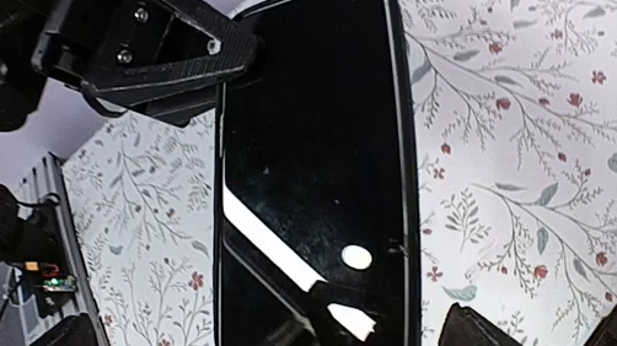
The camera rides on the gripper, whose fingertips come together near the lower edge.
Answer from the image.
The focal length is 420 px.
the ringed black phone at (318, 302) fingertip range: 34 millimetres.
